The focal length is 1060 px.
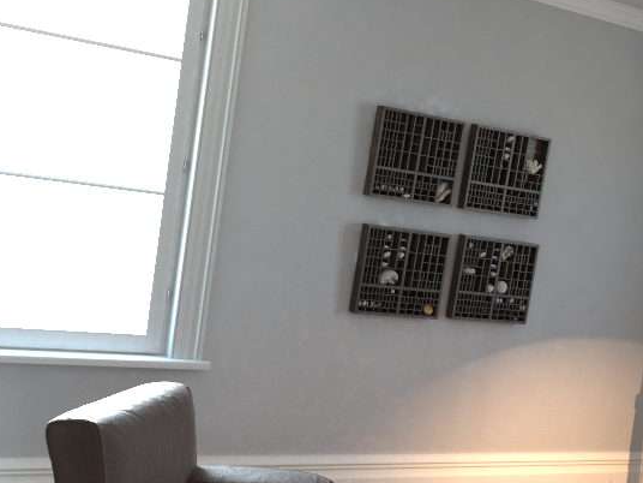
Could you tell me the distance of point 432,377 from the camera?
519 cm

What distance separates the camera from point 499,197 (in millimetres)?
5233

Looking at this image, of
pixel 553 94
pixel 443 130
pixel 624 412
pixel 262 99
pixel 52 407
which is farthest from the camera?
pixel 624 412

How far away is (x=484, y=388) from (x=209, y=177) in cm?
184

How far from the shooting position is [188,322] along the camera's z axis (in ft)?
14.9

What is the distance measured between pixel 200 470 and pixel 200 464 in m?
0.82

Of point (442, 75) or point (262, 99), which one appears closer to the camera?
point (262, 99)

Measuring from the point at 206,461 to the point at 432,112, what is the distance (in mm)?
1912

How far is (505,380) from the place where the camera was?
17.8 feet

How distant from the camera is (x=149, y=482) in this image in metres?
3.40

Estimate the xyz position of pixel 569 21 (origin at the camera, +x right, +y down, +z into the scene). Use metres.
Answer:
(1.27, -1.13, 5.38)

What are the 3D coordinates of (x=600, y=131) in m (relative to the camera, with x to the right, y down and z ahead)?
(1.48, -0.58, 5.55)

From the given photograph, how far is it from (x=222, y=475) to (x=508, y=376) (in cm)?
210

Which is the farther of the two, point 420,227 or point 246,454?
point 420,227

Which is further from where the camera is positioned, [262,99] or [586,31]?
[586,31]

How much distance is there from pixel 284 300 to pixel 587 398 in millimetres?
1940

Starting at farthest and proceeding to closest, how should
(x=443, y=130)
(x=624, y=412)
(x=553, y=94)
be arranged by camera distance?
(x=624, y=412)
(x=553, y=94)
(x=443, y=130)

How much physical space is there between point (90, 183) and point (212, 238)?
551 millimetres

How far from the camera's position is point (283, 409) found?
4.82m

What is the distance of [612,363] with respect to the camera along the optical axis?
18.9 feet

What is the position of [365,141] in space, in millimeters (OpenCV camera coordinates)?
(202, -460, 4884)

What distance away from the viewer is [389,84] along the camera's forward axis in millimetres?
4914

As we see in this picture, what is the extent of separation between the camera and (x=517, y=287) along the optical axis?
209 inches
